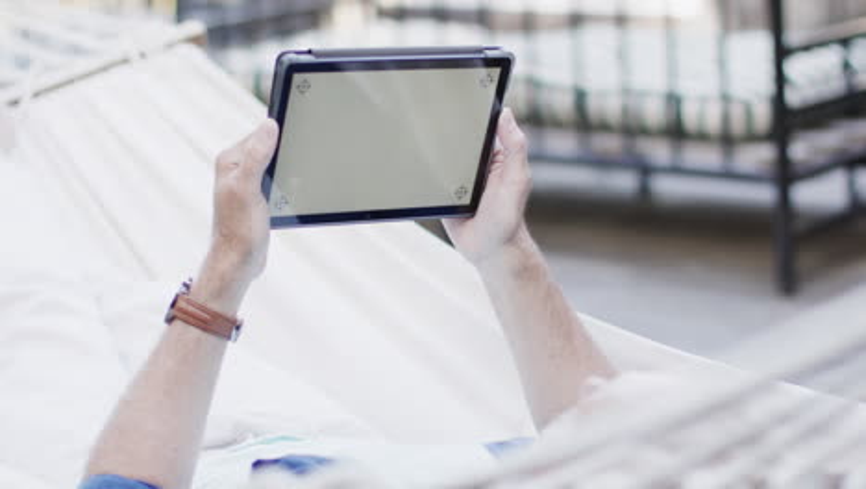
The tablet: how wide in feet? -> 0.8 feet.
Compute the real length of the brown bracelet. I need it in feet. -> 0.2 feet.
